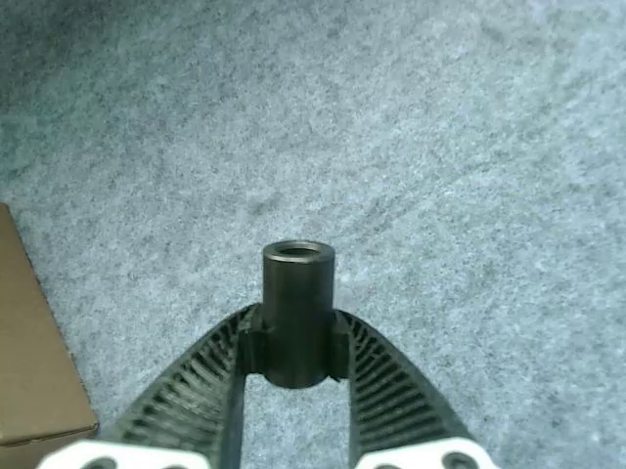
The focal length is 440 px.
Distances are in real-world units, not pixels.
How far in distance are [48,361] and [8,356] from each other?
0.83 inches

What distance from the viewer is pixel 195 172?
0.222 meters

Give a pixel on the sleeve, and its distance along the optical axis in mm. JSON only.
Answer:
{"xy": [298, 283], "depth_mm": 102}

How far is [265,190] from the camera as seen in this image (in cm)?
20.7

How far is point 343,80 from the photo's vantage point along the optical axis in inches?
8.24

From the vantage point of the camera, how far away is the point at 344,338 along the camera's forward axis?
10.9 centimetres

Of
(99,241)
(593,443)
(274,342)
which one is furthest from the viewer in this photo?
(99,241)

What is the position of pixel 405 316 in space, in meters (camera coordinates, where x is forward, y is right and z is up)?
(0.174, 0.032, -0.032)

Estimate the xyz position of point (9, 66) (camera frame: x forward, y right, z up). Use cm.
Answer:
(29.2, -21.0, 11.2)

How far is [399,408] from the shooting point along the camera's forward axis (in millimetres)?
86

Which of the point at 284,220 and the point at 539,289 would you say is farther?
the point at 284,220

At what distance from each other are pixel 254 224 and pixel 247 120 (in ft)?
0.180

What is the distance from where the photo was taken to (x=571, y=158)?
0.170 metres

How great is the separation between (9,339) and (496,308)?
8.09 inches

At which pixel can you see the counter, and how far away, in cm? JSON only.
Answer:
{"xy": [440, 148], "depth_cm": 18.7}

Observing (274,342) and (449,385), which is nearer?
(274,342)

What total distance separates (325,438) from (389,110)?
0.140 meters

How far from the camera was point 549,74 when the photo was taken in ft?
0.593

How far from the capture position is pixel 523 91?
0.598 feet
